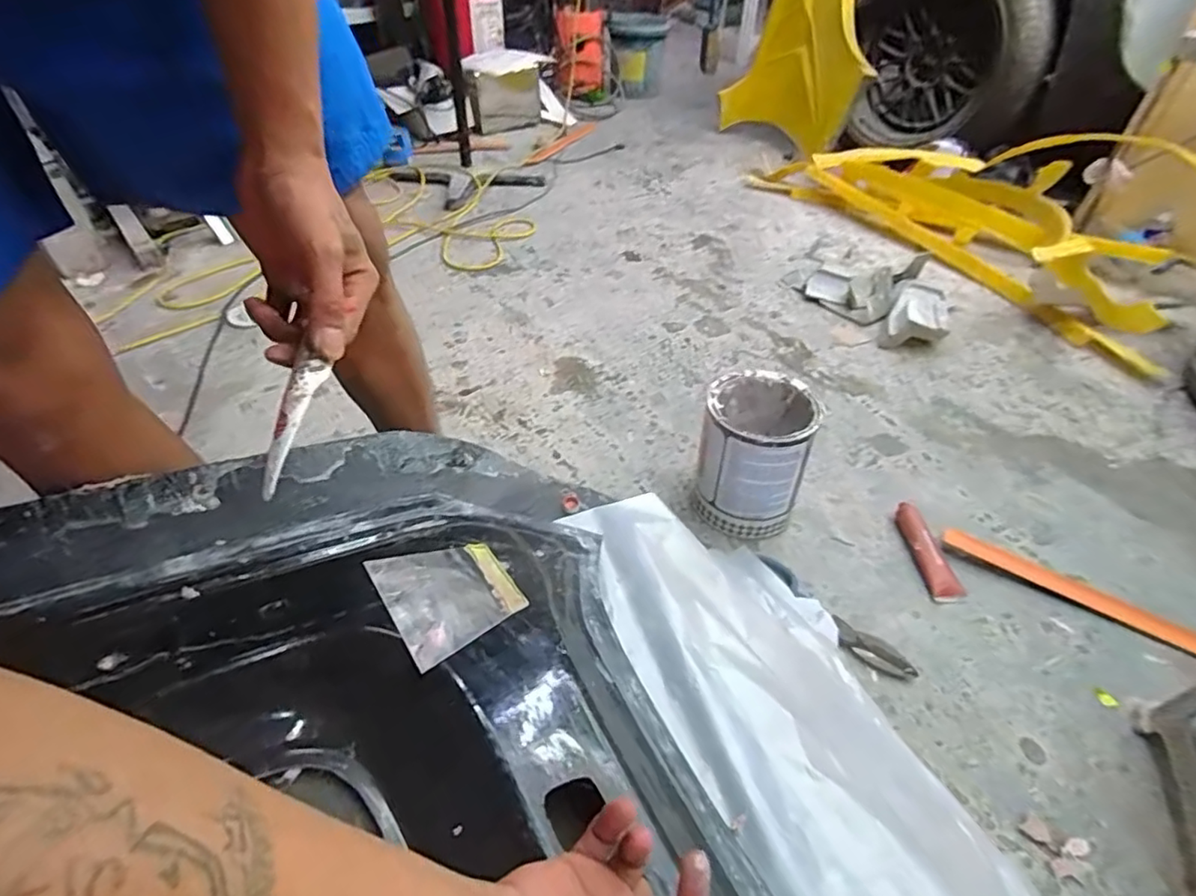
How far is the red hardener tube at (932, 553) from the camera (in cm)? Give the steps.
Endpoints: (899, 503), (955, 600)
Real size ≈ 17.2 cm
Size in pixels = √((955 - 899)² + (600 - 503)²) = 112 px
Focal length ≈ 600 px
Depth = focal length · real size / size in pixels = 600 · 17.2 / 112 = 92.1 cm
